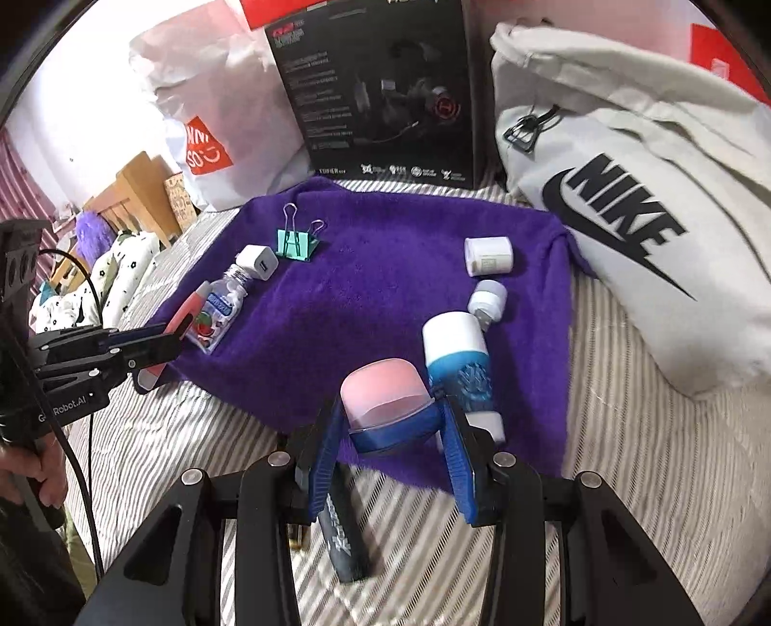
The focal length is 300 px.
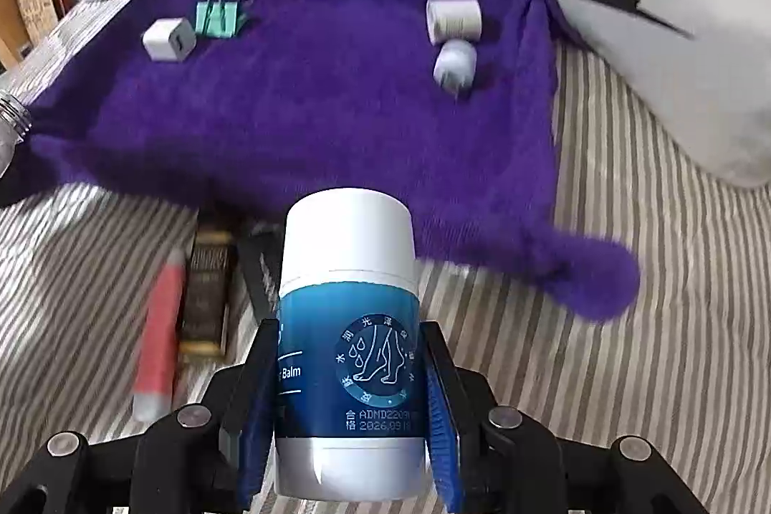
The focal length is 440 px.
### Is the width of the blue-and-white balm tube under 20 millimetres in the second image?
no

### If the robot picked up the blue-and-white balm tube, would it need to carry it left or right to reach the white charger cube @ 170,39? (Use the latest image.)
left

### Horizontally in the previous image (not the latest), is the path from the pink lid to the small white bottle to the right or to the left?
left

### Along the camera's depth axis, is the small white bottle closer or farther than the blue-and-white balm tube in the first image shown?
farther

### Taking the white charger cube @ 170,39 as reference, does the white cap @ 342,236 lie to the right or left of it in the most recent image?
right

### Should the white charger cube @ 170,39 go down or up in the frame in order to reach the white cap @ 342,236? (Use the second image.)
down

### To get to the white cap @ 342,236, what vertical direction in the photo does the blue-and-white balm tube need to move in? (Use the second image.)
up

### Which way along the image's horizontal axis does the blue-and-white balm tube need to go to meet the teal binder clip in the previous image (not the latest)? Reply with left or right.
left

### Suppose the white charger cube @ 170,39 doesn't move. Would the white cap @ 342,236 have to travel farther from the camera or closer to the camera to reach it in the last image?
farther

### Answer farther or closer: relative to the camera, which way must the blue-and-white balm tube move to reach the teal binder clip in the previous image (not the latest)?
farther

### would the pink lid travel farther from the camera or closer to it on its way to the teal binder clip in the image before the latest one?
farther

